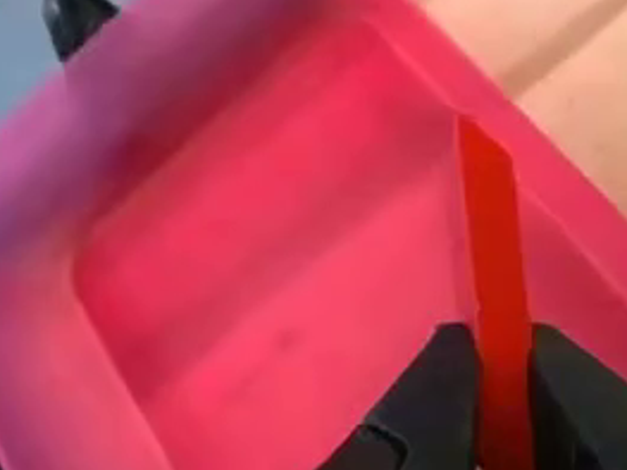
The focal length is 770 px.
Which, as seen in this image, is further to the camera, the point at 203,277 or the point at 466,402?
the point at 203,277

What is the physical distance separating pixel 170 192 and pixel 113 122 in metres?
0.036

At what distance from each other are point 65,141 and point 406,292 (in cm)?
15.1

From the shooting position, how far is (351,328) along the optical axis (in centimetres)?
28.7

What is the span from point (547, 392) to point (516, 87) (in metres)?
0.220

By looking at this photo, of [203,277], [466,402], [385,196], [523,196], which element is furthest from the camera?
[203,277]

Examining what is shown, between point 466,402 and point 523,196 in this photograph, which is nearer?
point 466,402

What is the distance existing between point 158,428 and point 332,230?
0.336ft

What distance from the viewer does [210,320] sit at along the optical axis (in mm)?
313

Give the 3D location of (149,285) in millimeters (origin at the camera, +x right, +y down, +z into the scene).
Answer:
(-66, 20, 330)

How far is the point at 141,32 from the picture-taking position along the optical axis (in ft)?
1.029

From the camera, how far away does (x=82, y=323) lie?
34.0 centimetres

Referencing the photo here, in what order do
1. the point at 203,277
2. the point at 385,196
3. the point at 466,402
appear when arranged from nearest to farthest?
the point at 466,402 → the point at 385,196 → the point at 203,277

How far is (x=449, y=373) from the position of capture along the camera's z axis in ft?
0.283

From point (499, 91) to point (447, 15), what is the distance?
51 mm

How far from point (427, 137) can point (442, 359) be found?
0.686ft

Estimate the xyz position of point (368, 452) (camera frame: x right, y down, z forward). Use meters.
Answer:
(0.005, 0.019, 0.069)

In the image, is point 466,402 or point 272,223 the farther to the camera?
point 272,223

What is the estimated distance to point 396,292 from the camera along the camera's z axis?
28.2 cm

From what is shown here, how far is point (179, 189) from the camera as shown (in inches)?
13.20

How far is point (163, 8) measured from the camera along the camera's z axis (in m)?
0.312

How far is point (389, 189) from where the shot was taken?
0.293 m

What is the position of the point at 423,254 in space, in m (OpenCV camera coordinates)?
(0.041, 0.007, 0.281)
